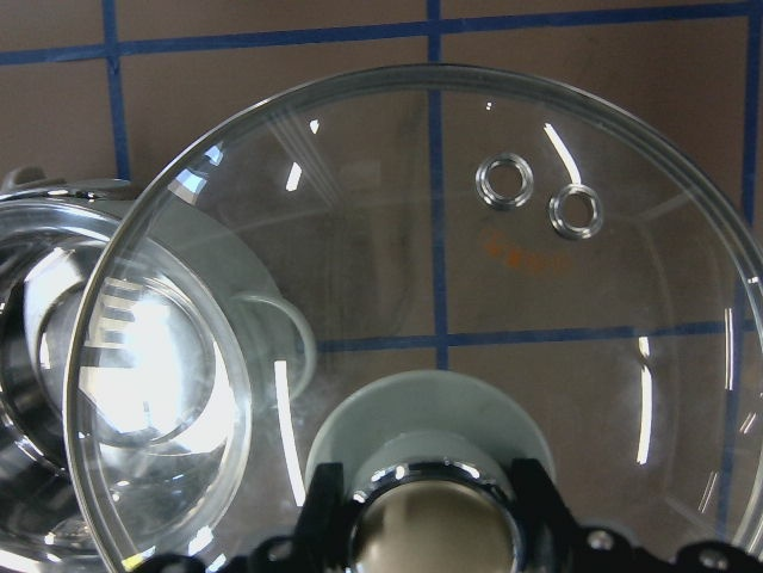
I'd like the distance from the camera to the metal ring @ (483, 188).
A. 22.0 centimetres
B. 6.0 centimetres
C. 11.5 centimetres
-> A
